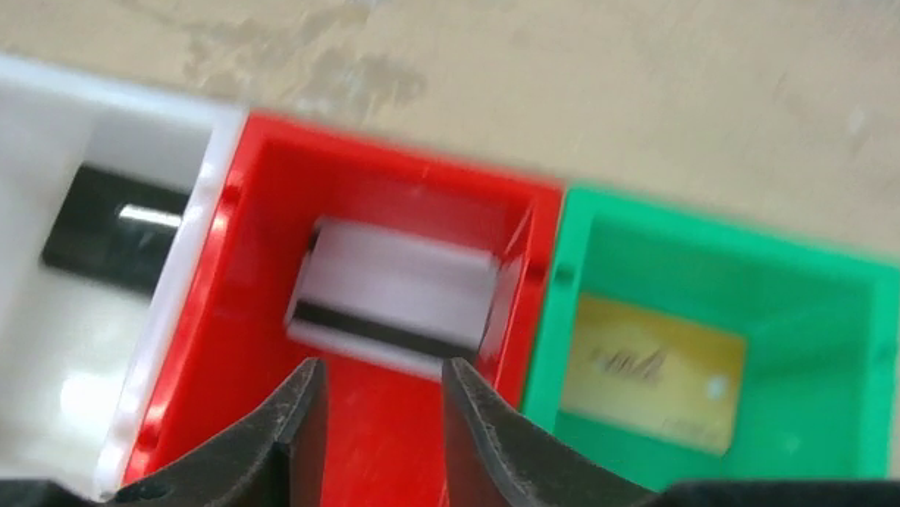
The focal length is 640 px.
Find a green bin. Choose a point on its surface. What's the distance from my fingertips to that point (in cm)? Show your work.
Where the fingertips would meet: pixel (384, 371), depth ≈ 15.0 cm
Green bin: pixel (872, 369), depth ≈ 21.4 cm
Forward = object depth − fingertip depth = 21.4 − 15.0 = 6.4 cm
Right of the fingertips ≈ 16.5 cm
Down from the fingertips ≈ 0.6 cm
Straight-line distance = √(forward² + right² + down²) = √(6.4² + 16.5² + 0.6²) = 17.7 cm
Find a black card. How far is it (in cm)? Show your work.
Location: (116, 229)
Edges: (97, 280), (128, 178)
Apparent size = √((128 − 97)² + (280 − 178)²) = 107 px
Real size ≈ 5.2 cm
Distance = focal length × real size ÷ apparent size = 640 × 5.2 ÷ 107 = 31.1 cm
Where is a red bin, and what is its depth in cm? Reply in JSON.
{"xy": [373, 200], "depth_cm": 27.0}
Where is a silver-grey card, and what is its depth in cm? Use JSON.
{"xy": [395, 288], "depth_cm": 29.7}
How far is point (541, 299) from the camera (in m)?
0.221
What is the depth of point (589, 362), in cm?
29.0
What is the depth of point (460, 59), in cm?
32.9
